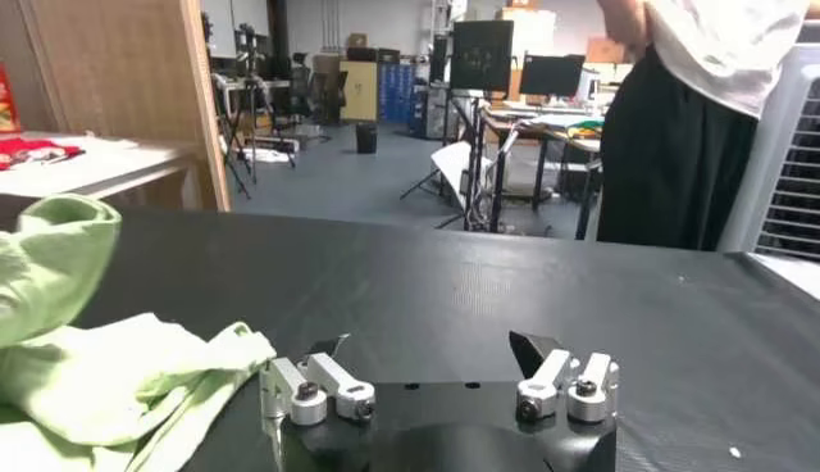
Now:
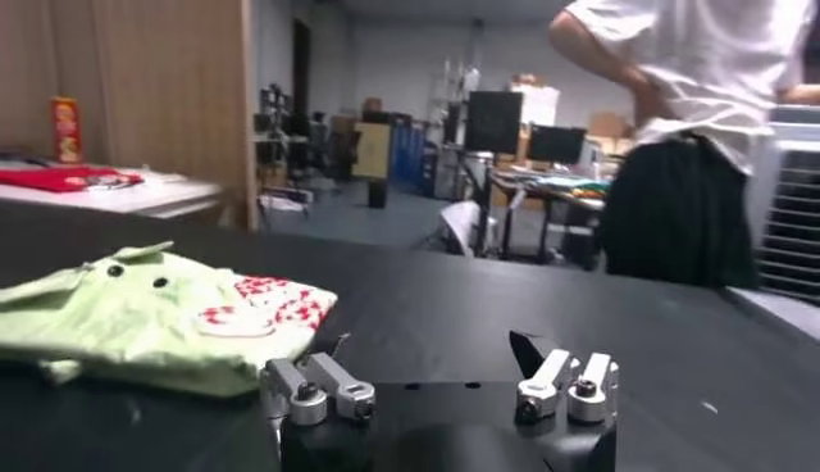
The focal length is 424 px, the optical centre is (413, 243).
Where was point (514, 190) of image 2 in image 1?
[506, 131]
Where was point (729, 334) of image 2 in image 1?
[748, 321]
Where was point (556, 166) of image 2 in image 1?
[552, 99]
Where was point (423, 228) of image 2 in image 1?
[415, 173]
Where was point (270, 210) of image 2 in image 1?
[255, 163]
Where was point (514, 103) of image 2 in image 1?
[503, 34]
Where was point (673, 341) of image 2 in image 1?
[681, 339]
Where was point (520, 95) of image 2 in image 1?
[510, 24]
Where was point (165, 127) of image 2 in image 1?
[113, 84]
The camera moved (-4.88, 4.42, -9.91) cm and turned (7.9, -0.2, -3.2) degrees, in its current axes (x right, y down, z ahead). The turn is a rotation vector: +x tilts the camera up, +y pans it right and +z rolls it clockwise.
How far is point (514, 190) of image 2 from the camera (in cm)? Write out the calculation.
In image 1: (506, 131)
Lens distortion: small
Without the rotation = (506, 131) rotated by (-7.9, 0.2, 3.2) degrees = (510, 197)
Disparity in y = 197 - 190 = 7 px, too small to triangulate
Depth by eye ≈ 225.1 cm
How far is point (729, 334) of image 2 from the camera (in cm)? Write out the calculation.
In image 1: (748, 321)
Lens distortion: small
Without the rotation = (748, 321) rotated by (-7.9, 0.2, 3.2) degrees = (757, 403)
Disparity in y = 403 - 334 = 69 px
Pixels from centre = 403 - 243 = 160 px
Depth = (focal length × move down - pixels from centre × move ahead) / disparity = (424 × 4.42 - 160 × (-9.91)) / 69 = (1874.08 - (-1585.6)) / 69 = 3459.68 / 69 = 50.1 cm
